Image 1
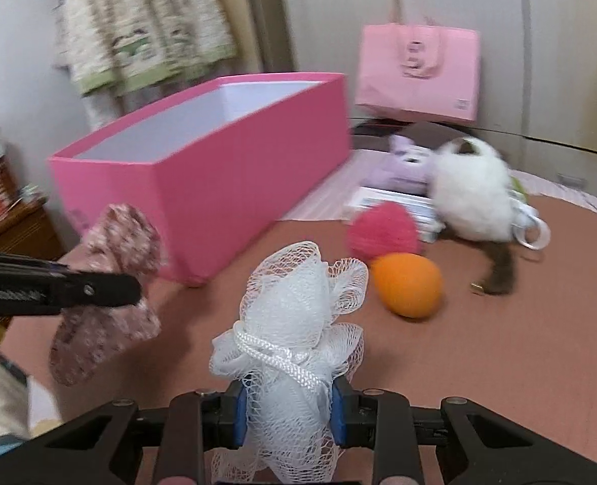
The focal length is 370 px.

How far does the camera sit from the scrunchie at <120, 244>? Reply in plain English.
Roughly 206 mm from the viewpoint.
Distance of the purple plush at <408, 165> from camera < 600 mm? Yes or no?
yes
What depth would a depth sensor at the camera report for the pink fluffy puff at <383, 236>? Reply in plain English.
Close to 264 mm.
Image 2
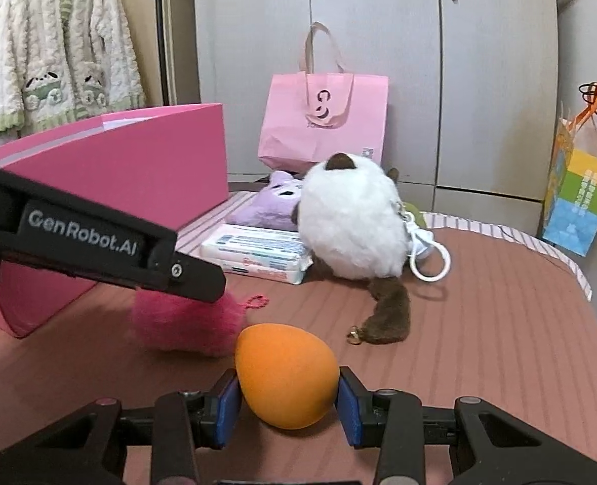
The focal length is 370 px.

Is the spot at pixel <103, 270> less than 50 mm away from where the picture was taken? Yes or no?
no
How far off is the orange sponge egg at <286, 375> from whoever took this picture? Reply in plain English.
Around 116 mm.
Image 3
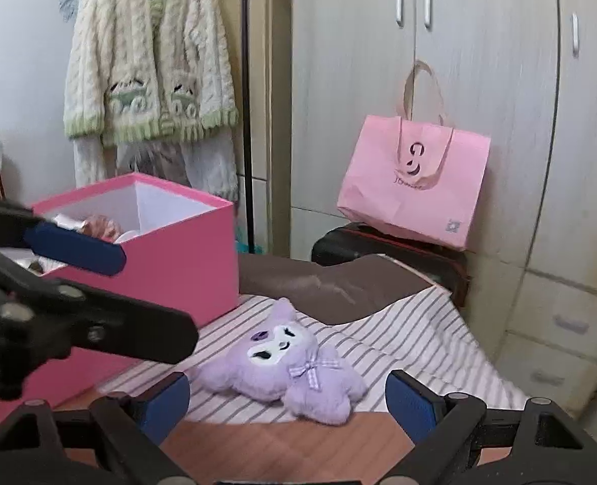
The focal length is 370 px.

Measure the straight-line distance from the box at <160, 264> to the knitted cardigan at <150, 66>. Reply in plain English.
934 mm
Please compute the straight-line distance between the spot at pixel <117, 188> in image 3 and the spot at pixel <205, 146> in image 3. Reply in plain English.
Best guess: 877 mm.
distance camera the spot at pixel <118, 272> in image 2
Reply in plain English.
Estimated at 109 mm.
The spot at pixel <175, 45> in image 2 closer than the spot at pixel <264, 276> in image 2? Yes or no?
no
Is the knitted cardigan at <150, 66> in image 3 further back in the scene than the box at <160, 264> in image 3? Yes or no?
yes
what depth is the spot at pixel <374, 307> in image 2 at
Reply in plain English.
That's 220 mm.
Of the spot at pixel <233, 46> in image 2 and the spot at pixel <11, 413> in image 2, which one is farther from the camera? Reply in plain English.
I think the spot at pixel <233, 46> in image 2.
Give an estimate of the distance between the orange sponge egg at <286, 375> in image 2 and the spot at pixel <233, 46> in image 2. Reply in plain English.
About 1077 mm.
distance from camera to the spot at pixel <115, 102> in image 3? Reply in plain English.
About 942 mm.
